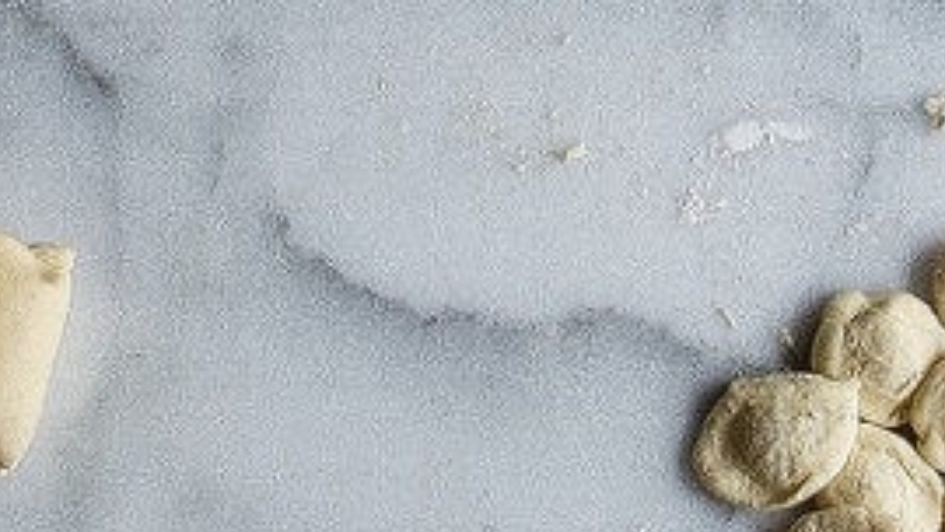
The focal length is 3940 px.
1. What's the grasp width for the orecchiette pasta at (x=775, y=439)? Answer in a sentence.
I'd say 0.026 m.
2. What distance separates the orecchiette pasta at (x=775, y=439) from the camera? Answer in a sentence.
The orecchiette pasta at (x=775, y=439) sits about 0.774 m away.
